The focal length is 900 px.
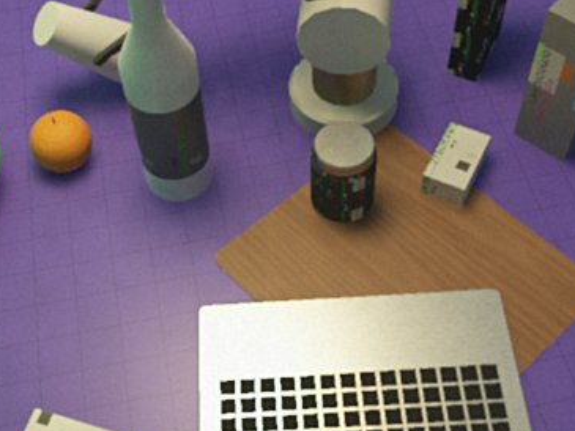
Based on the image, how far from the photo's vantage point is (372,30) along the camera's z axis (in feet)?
2.960

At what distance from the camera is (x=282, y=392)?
855 millimetres

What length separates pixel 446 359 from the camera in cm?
87.1

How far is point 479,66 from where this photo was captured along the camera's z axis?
3.501 ft

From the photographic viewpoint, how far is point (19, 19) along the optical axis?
117.3cm

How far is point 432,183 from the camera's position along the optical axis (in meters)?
0.974

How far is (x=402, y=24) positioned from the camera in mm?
1147

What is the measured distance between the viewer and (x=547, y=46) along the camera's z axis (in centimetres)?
91.6

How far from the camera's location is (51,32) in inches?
38.27
